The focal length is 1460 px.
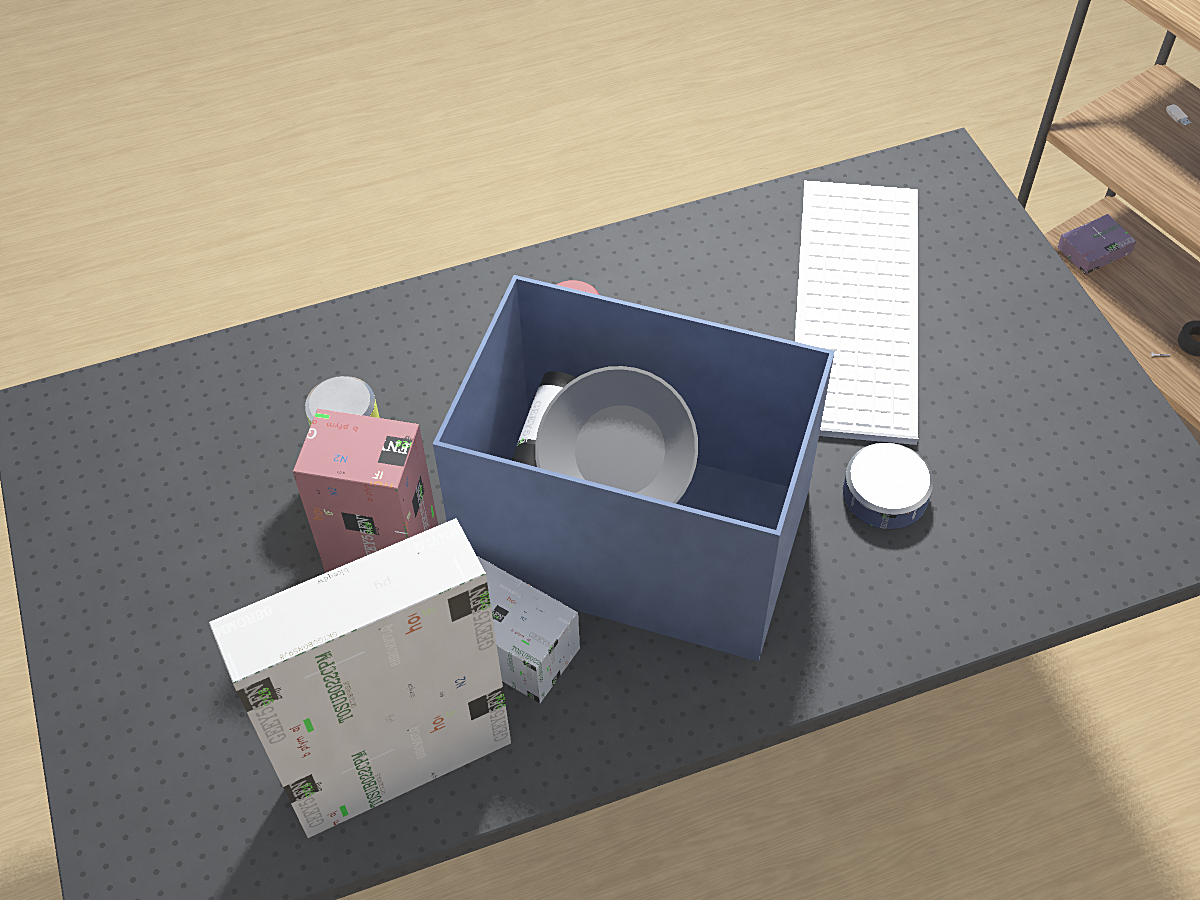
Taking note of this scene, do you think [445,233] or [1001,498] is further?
[445,233]

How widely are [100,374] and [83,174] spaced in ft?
4.713

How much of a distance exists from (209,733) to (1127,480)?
3.022ft

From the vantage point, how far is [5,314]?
2629mm

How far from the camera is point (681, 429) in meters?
1.304

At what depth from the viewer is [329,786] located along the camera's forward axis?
1.201 m

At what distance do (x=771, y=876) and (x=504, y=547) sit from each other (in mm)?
910

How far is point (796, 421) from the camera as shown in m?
1.370

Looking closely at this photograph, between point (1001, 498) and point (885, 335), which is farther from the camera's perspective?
point (885, 335)

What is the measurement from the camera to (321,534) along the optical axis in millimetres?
1348

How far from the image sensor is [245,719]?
132.2 cm

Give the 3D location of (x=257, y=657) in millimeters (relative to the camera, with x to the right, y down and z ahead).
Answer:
(-241, 146, 1024)

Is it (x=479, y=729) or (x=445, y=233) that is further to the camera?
(x=445, y=233)

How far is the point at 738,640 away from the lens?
133.0cm

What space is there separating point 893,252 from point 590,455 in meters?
0.501

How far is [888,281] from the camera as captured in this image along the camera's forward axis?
159.6 cm

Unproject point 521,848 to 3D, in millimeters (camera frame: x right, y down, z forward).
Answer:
(-110, 559, 2044)

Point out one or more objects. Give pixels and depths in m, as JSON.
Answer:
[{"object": "box", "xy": [363, 485], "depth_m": 1.263}, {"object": "keyboard", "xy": [862, 306], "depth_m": 1.576}]
